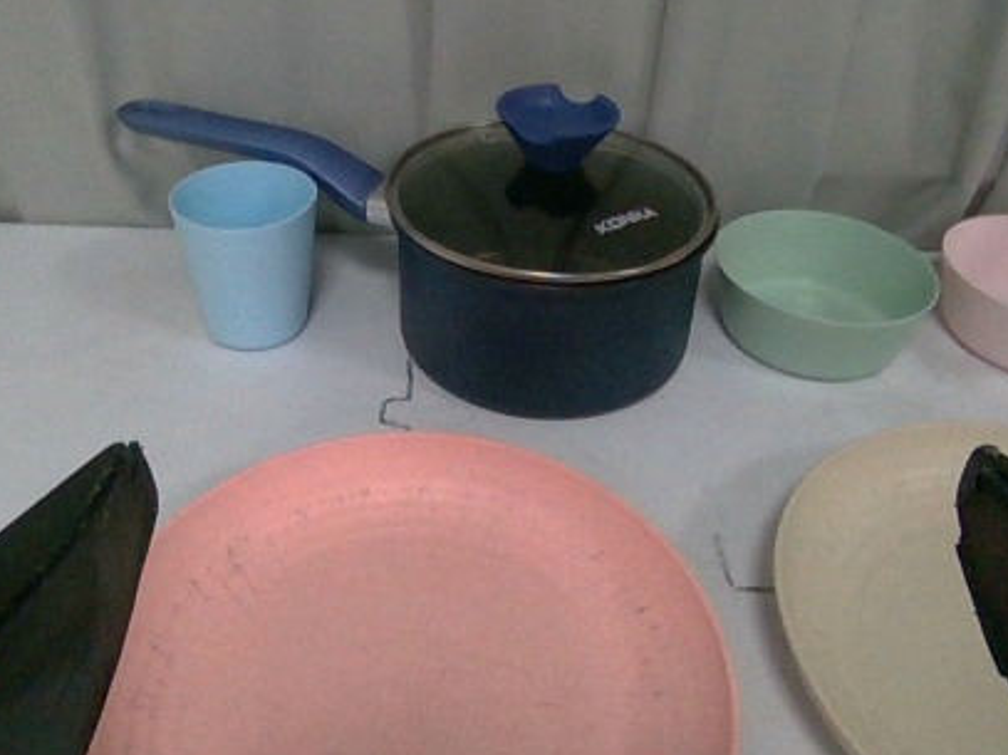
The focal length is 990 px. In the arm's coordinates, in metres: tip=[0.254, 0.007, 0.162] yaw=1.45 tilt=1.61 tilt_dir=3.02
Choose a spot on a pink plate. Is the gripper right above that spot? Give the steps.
Pink plate: at (409, 652)
Where the gripper would land: below the picture
Error right in the picture ≈ -0.012 m
Error up in the picture ≈ 0.185 m
Picture right, in the arm's axes = (cos(yaw), sin(yaw)) = (cos(1.45), sin(1.45)) = (0.121, 0.993)
Picture up, in the arm's axes = (-sin(yaw), cos(yaw)) = (-0.993, 0.121)
Move = error right × picture right + error up × picture up = -0.012 × (0.121, 0.993) + 0.185 × (-0.993, 0.121) = (-0.185, 0.010) m
Goal = tip + move = (0.254, 0.007) + (-0.185, 0.010) = (0.069, 0.017) m
Distance to move = √((-0.185)² + 0.010²) = 0.185 m
Lined up (within 0.02 m)? 0.185 ≥ 0.02, so no
